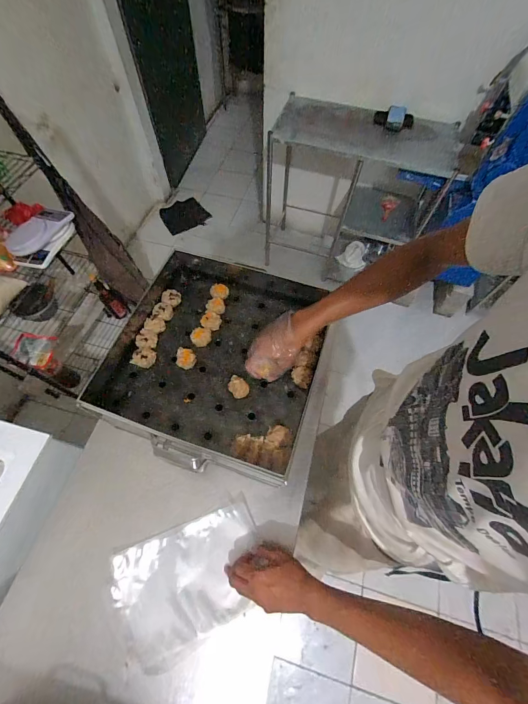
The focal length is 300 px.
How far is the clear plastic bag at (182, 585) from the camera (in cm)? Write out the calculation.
Endpoints: (111, 599), (256, 532)
Physical span ≈ 29.8 cm
Apparent span = √((256 - 111)² + (599 - 532)²) = 160 px
Distance = focal length · physical span / apparent span = 300 · 29.8 / 160 = 55.9 cm
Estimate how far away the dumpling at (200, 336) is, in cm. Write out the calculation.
Endpoints: (190, 337), (211, 337)
Physical span ≈ 4.8 cm
Apparent span = 211 - 190 = 21 px
Distance = focal length · physical span / apparent span = 300 · 4.8 / 21 = 68.6 cm
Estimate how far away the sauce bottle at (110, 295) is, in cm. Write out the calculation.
Endpoints: (96, 276), (120, 319)
Physical span ≈ 23.5 cm
Apparent span = √((120 - 96)² + (319 - 276)²) = 49 px
Distance = focal length · physical span / apparent span = 300 · 23.5 / 49 = 143.9 cm
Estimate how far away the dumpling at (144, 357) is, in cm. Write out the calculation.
Endpoints: (130, 359), (156, 359)
Physical span ≈ 5.4 cm
Apparent span = 156 - 130 = 26 px
Distance = focal length · physical span / apparent span = 300 · 5.4 / 26 = 62.3 cm
